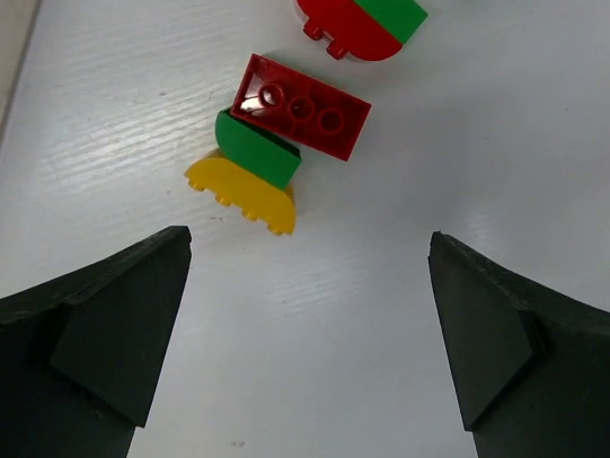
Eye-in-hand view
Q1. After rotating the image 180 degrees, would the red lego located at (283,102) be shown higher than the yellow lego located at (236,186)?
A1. no

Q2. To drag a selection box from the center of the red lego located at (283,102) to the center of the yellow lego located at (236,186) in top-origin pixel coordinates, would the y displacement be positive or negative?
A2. positive

